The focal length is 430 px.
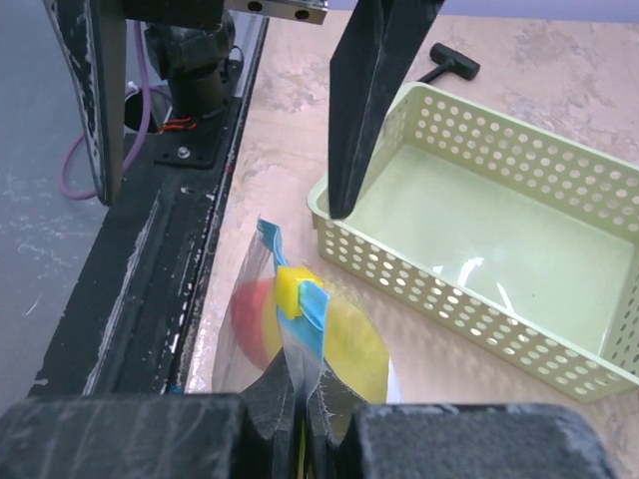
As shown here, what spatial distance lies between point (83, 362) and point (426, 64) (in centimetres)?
56.2

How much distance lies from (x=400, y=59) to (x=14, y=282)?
42.8 cm

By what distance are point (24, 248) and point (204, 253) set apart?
18.2cm

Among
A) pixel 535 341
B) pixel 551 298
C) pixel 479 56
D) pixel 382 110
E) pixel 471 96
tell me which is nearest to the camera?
pixel 382 110

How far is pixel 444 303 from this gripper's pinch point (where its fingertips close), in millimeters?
247

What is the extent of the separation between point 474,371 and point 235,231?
267 millimetres

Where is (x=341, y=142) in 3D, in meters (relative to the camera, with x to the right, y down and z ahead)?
(0.008, -0.036, 0.163)

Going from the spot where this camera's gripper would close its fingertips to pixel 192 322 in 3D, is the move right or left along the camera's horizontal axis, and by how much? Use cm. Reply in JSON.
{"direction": "left", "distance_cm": 11.1}

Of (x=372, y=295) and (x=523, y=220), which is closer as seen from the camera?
(x=372, y=295)

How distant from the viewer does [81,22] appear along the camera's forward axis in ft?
0.387

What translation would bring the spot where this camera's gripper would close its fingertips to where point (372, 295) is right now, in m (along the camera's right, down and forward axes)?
(0.057, 0.016, 0.270)

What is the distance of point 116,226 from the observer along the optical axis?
0.446 meters

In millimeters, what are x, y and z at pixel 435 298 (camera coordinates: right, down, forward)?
(97, 50, 365)

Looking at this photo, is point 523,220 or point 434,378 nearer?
point 434,378

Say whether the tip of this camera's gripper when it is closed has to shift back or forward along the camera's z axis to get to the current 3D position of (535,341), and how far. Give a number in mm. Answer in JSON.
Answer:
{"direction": "forward", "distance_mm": 181}

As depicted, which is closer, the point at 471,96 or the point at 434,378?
the point at 434,378

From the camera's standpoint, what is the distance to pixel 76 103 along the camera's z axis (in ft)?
1.804

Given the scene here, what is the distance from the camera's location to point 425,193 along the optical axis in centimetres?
48.6

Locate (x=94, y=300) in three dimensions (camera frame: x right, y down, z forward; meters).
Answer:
(-0.211, 0.057, 0.397)

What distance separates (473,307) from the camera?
342 millimetres

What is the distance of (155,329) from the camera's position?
388 mm

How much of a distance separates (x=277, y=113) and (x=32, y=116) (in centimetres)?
30.9

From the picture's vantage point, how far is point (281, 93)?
0.581 m

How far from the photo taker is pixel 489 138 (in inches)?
18.11

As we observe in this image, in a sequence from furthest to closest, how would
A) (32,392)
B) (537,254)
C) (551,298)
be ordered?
(537,254) > (551,298) > (32,392)

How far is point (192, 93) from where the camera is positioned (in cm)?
50.1

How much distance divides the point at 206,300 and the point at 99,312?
97 mm
